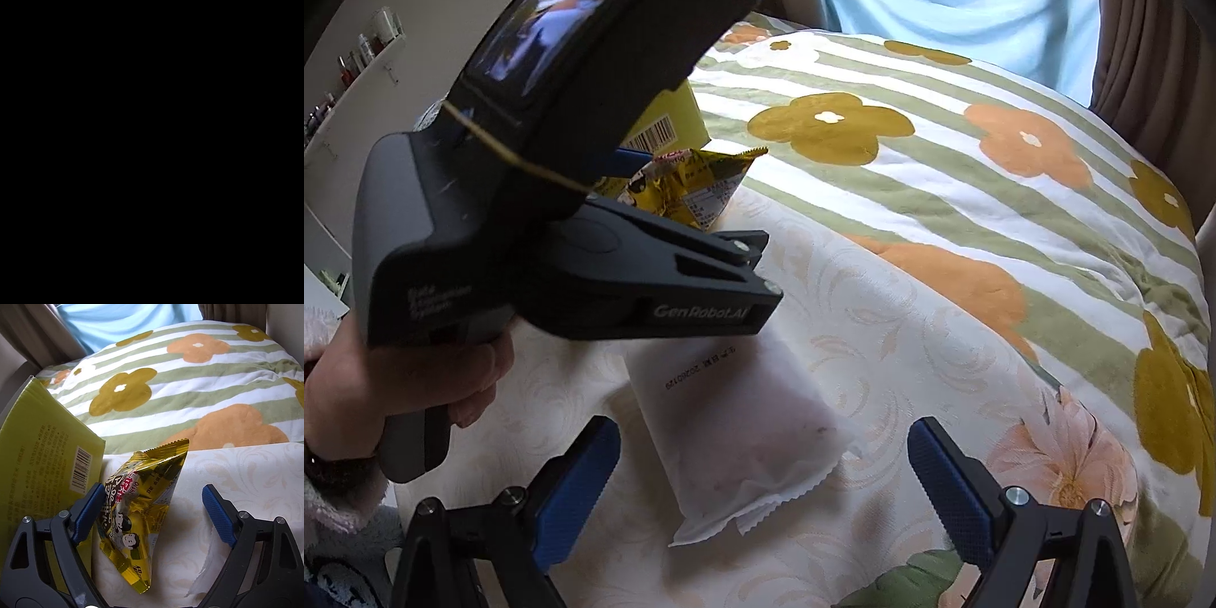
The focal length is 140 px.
Camera-to-gold snack bag seen at (140, 505) range?
[a] 121 millimeters
[b] 85 millimeters
b

The green carton seen at (37, 453) — depth?
[a] 47 millimeters
[b] 83 millimeters
b

Which is the far one, the cream floral cloth seen at (247, 472) or the striped flower quilt seen at (177, 381)?
[a] the cream floral cloth
[b] the striped flower quilt
b

Who's closer to the camera, the point at (72, 522) or the point at (207, 430)?
[a] the point at (72, 522)
[b] the point at (207, 430)
a

how far away is the point at (70, 532) from the camera in this shot
[a] 248 millimeters
[b] 30 millimeters
[c] 61 millimeters
[d] 123 millimeters
c

